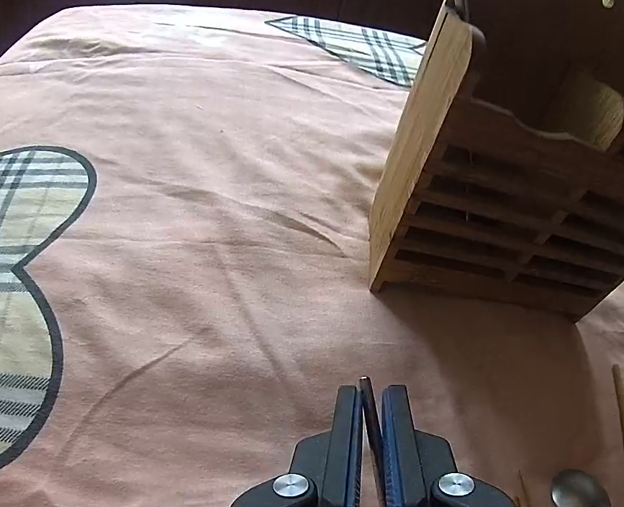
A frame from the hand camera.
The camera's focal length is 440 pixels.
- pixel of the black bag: no black bag in view
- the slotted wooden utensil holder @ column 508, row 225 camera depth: 8 in
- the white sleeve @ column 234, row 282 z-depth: can't see any white sleeve
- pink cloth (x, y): column 192, row 225
